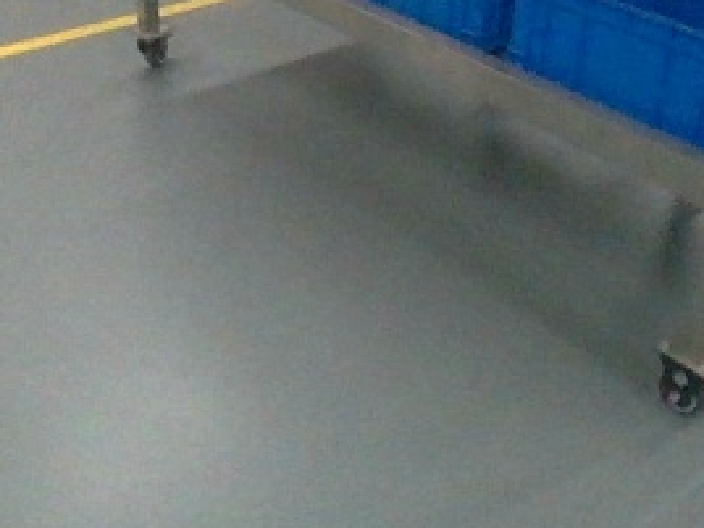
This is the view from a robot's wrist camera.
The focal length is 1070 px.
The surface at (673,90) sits 1.45 m from the camera.
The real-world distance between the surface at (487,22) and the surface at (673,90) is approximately 0.34 m.
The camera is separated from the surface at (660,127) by 1.49 m.
